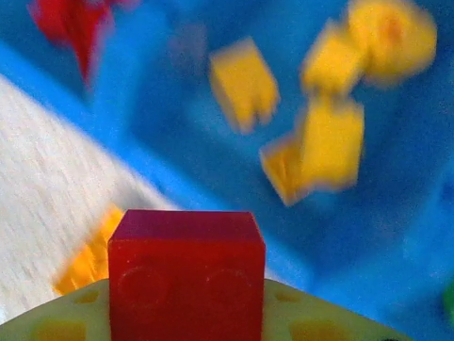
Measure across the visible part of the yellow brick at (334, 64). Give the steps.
Physical span: about 4.1 cm
Opposite edges: (321, 90), (349, 35)
Span in the image = sqrt((349 - 321)^2 + (90 - 35)^2) = 62 px
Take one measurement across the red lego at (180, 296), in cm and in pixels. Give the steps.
Physical span: about 2.9 cm
Opposite edges: (110, 295), (262, 298)
Span in the image = sqrt((262 - 110)^2 + (298 - 295)^2) = 152 px
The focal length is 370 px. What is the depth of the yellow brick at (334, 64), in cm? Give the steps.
Distance = focal length * physical span / span in the image = 370 * 4.1 / 62 = 24.5 cm
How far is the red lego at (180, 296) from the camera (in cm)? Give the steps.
Distance = focal length * physical span / span in the image = 370 * 2.9 / 152 = 7.1 cm
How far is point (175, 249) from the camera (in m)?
0.07
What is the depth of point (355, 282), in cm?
16.5
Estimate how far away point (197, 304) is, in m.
0.07
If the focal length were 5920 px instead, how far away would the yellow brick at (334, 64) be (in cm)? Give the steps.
Distance = focal length * physical span / span in the image = 5920 * 4.1 / 62 = 391.5 cm
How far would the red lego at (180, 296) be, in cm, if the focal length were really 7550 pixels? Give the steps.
Distance = focal length * physical span / span in the image = 7550 * 2.9 / 152 = 144.0 cm
